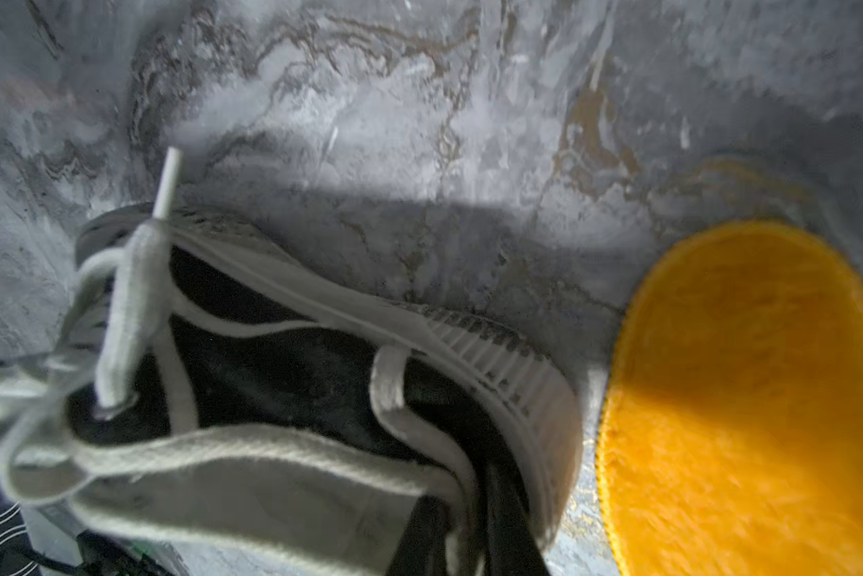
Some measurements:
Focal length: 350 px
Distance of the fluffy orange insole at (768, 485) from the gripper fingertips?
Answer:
0.087 meters
